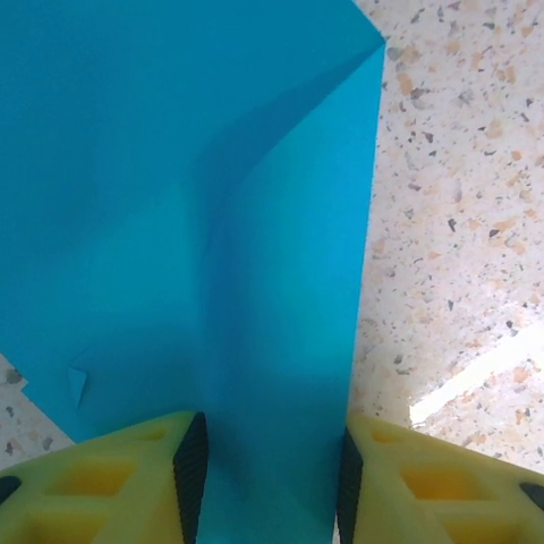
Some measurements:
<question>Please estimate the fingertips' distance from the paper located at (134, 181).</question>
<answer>0.059 meters</answer>
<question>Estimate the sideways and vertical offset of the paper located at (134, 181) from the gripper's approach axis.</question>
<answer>0.028 meters left, 0.048 meters up</answer>
